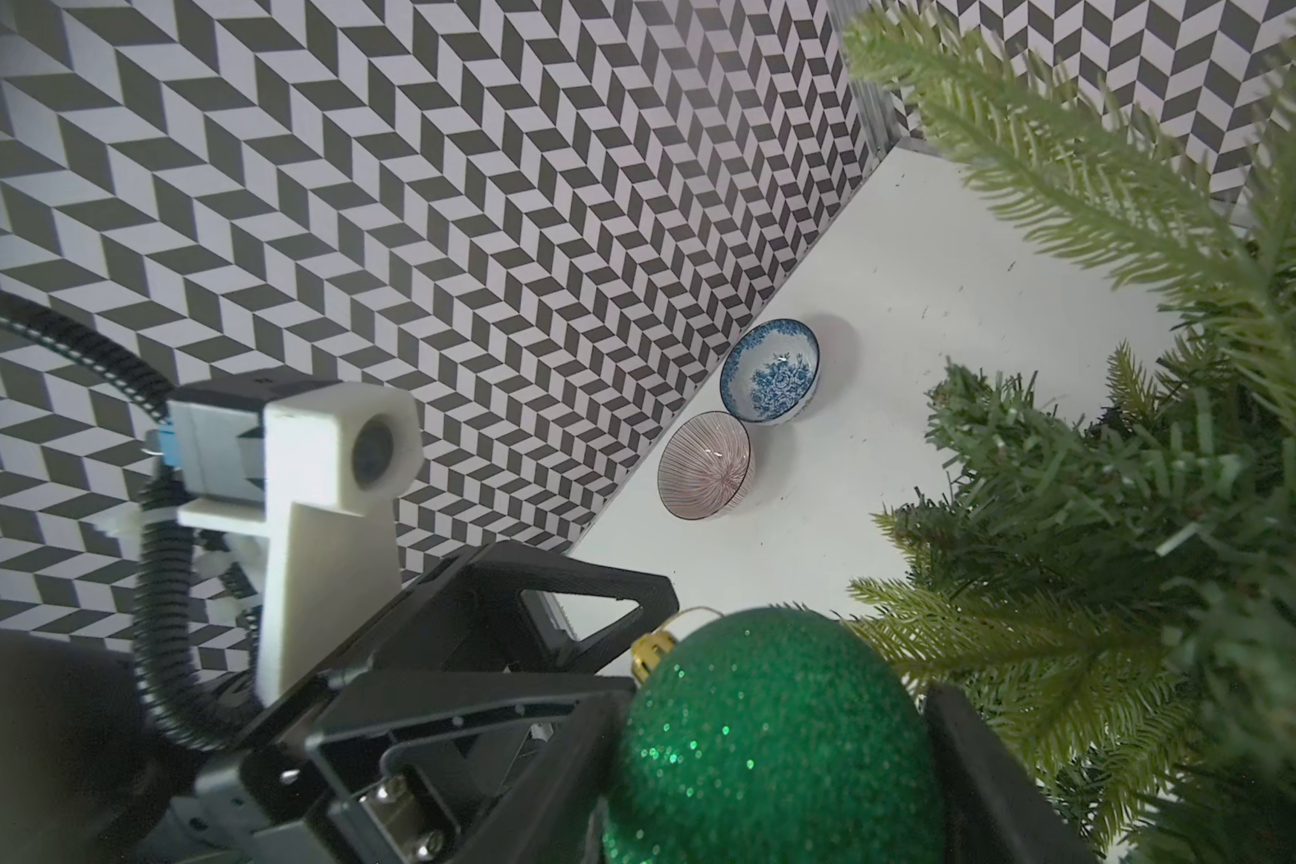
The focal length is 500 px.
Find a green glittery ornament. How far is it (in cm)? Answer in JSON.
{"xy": [776, 757], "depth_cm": 6.8}
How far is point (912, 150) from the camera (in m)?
0.662
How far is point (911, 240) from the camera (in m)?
0.598
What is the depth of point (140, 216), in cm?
35.2
